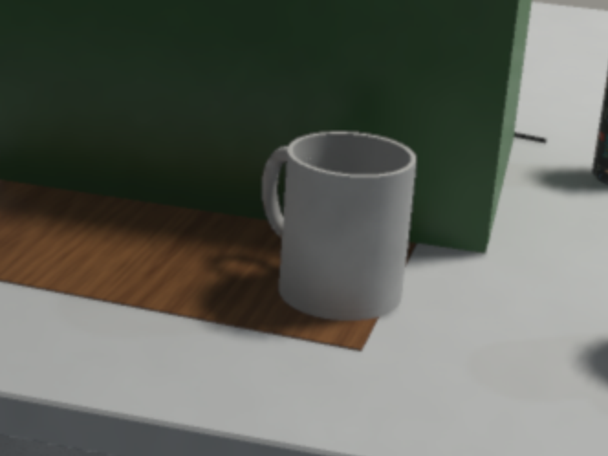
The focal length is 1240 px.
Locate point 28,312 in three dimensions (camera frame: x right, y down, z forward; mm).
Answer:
(-170, 52, 775)

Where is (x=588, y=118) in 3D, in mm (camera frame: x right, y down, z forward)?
(282, -109, 1218)

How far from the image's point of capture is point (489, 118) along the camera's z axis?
0.856 m

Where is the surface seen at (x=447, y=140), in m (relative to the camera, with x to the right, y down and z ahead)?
(0.101, -0.062, 0.869)

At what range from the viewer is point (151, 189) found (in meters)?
0.938

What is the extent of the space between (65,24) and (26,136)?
96mm

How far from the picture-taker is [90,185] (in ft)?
3.114

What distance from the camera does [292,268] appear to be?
2.596ft

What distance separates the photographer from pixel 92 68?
0.912 meters

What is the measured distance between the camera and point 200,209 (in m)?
0.935

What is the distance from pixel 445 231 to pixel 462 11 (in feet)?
0.532

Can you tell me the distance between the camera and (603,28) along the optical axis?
5.162 ft

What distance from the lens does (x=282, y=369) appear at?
0.730m

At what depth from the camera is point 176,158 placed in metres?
0.924
